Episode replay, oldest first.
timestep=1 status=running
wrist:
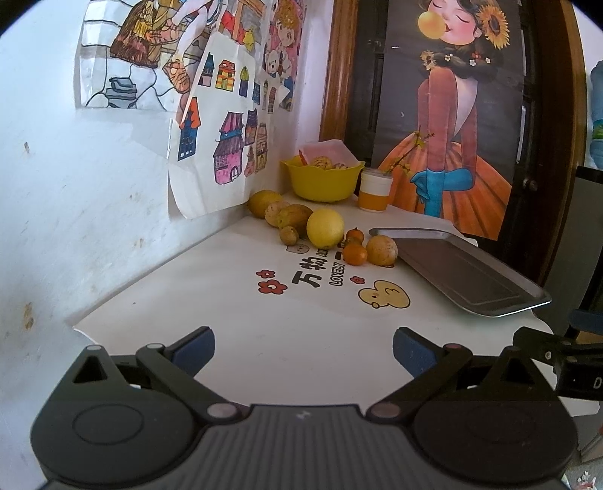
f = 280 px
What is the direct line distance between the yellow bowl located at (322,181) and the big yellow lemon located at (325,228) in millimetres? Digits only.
293
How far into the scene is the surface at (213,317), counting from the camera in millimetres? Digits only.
230
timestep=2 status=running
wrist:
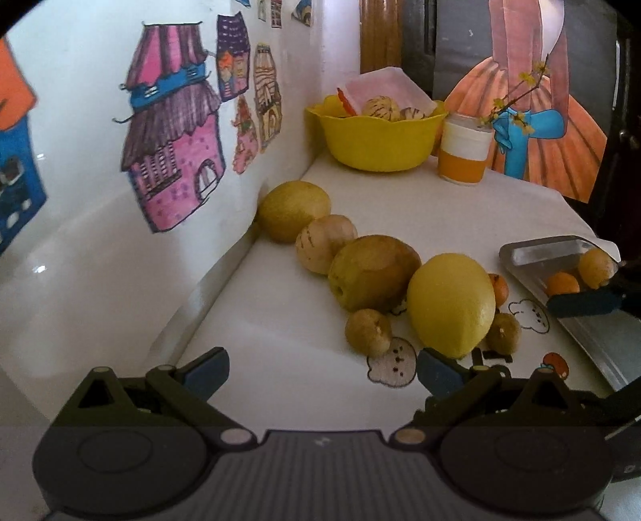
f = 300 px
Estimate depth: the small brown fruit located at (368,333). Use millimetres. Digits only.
166
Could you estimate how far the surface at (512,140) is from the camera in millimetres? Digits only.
625
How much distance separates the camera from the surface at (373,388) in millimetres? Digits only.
160
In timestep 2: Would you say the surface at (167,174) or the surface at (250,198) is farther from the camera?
surface at (250,198)
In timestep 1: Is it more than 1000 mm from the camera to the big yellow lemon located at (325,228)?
No.
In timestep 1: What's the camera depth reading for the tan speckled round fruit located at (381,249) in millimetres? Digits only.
369
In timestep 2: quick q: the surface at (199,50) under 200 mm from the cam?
Yes.
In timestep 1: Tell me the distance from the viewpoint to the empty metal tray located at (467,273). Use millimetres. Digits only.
380
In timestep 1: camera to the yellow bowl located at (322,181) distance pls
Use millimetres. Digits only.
644
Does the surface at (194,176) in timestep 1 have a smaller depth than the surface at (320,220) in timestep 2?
No.
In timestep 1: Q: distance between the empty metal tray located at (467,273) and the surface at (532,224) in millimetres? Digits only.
835
